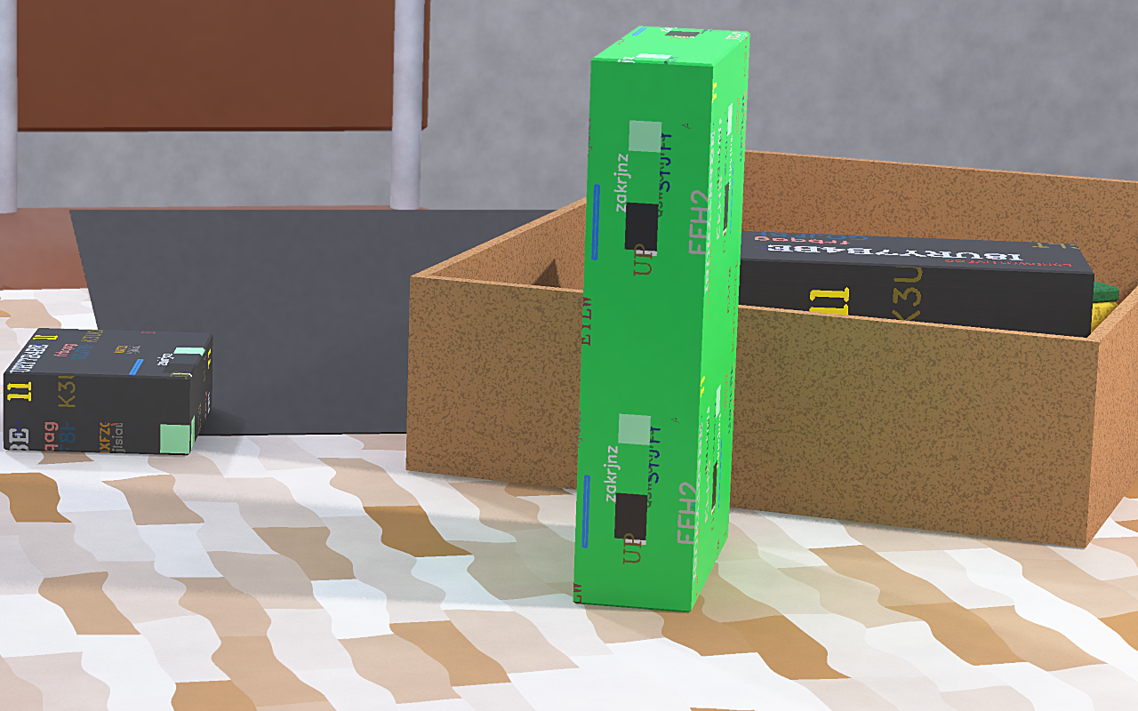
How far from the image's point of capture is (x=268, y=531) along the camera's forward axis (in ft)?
3.891

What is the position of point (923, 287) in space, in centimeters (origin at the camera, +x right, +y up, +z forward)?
(14.0, 2.7, 132.6)

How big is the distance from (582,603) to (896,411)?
164 millimetres

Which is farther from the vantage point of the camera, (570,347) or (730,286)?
(570,347)

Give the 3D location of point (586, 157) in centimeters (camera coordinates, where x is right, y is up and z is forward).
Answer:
(2.7, 30.6, 518.9)

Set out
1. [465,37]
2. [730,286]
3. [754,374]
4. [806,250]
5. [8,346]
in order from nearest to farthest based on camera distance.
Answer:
1. [730,286]
2. [754,374]
3. [806,250]
4. [8,346]
5. [465,37]

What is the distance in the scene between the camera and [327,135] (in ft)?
16.693

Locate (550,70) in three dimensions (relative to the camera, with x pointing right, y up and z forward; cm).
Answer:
(-2.8, 43.7, 514.7)

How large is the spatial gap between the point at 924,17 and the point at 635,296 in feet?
13.941

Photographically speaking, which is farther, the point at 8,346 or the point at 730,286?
the point at 8,346

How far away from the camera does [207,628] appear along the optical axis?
1.068m

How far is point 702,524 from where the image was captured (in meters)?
1.118

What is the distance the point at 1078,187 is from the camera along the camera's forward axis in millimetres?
1553

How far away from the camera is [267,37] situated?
3.141m

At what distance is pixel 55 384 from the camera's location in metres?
1.282

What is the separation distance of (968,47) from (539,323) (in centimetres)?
412.6

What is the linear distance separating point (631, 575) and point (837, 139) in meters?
4.214

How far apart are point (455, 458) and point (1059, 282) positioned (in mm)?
251

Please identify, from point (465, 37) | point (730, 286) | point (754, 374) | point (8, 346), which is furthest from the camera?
point (465, 37)

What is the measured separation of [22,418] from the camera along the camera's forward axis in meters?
1.285

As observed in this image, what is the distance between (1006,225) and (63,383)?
494mm

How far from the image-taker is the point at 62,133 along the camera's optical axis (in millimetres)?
4995

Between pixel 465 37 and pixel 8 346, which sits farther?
pixel 465 37
